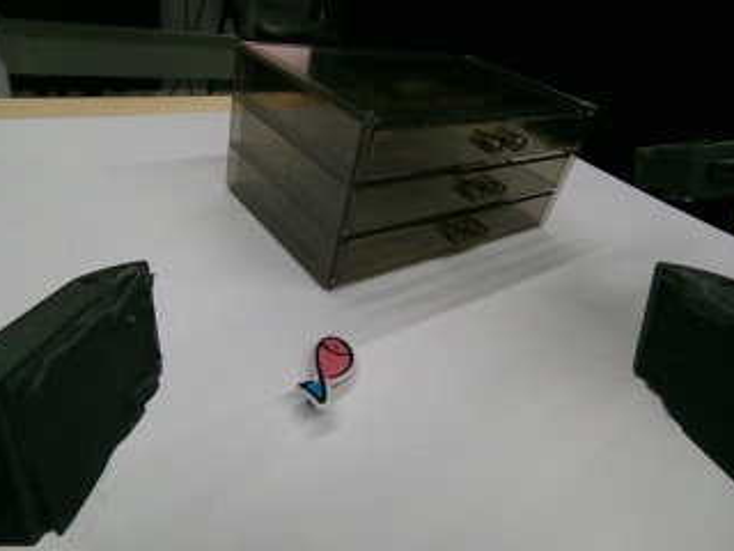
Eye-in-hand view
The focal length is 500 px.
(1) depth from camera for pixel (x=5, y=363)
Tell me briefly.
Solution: Close to 5.9 cm.
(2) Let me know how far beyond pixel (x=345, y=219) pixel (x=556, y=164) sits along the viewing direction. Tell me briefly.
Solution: 11.6 cm, approximately.
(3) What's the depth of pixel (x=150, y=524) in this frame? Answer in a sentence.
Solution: The depth is 16.9 cm.
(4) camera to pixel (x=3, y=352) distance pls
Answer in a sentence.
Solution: That's 6.1 cm.
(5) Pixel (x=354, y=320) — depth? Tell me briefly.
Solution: Approximately 27.9 cm.
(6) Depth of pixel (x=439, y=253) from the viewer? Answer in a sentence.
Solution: The camera is 35.1 cm from pixel (x=439, y=253).
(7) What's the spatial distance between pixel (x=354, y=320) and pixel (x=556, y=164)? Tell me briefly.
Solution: Roughly 21.6 cm.
